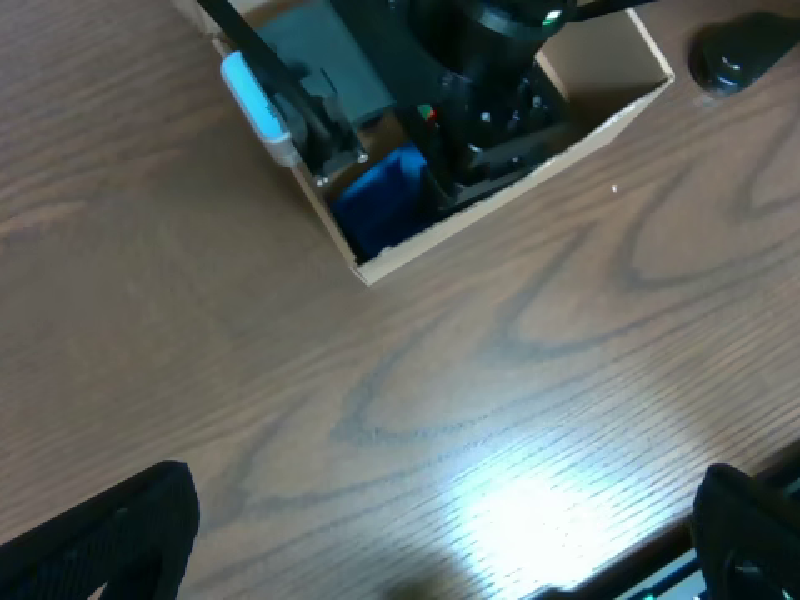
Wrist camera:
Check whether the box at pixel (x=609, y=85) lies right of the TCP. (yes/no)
Yes.
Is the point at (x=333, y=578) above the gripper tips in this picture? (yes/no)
No.
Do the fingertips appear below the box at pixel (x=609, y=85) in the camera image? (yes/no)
Yes.
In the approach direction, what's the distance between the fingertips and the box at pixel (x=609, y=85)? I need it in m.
0.280 meters.
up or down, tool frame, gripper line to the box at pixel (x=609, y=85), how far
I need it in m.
0.046 meters up.
